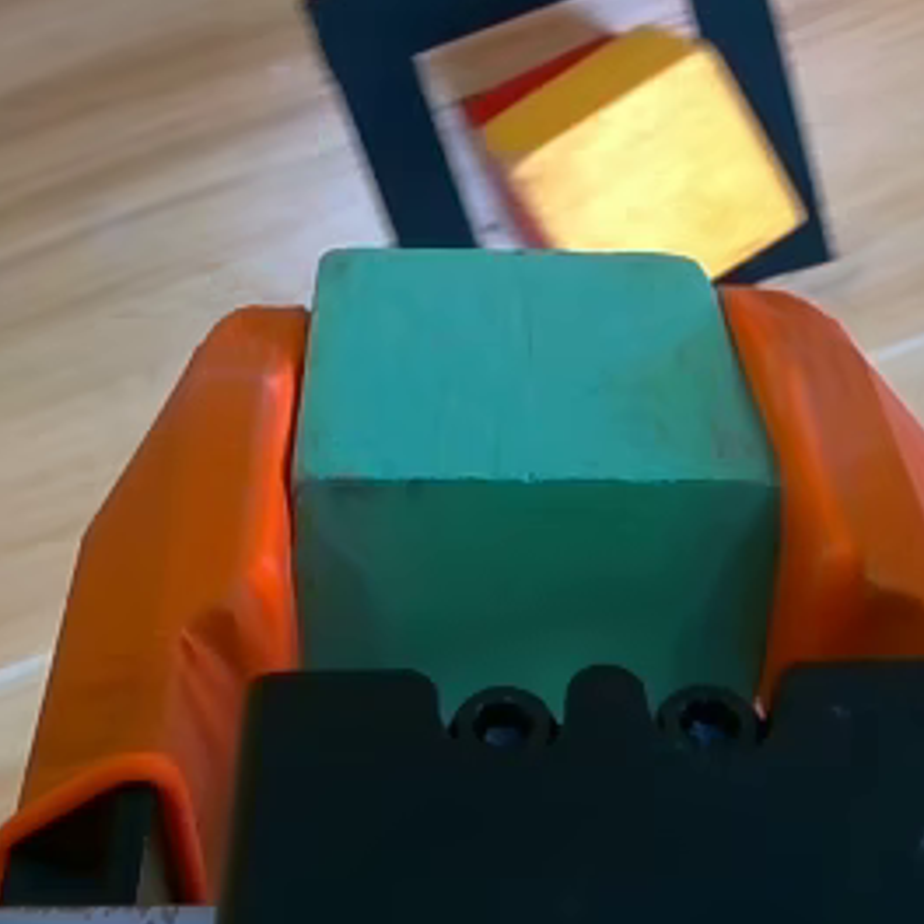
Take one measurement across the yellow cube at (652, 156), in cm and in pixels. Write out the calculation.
Real size ≈ 4.4 cm
Edge pixels: (527, 225), (748, 104)
Size in pixels = √((748 - 527)² + (225 - 104)²) = 252 px
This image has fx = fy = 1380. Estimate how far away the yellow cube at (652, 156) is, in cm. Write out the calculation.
Depth = focal length · real size / size in pixels = 1380 · 4.4 / 252 = 24.1 cm
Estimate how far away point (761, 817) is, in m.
0.07
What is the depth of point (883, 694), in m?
0.08
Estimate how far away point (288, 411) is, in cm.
12.2
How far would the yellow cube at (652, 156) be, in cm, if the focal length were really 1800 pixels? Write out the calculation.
Depth = focal length · real size / size in pixels = 1800 · 4.4 / 252 = 31.4 cm
